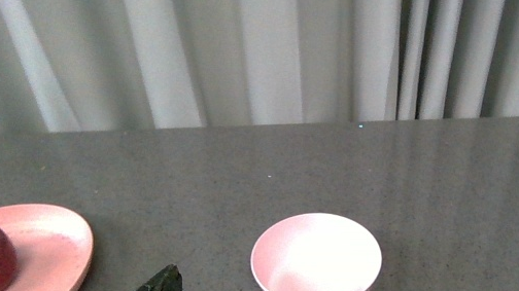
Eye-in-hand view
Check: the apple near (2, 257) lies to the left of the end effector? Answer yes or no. yes
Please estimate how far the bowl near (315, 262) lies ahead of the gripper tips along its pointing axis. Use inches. About 10 inches, forward only.
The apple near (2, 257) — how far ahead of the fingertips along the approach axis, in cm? Something like 23 centimeters.
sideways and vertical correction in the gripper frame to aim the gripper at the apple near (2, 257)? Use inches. It's 13 inches to the left and 8 inches down.
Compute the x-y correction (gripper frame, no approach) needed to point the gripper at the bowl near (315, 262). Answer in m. In the gripper's own frame, pointing the fingers straight at the bowl near (315, 262) calls for a shift of 0.01 meters to the left and 0.22 meters down.
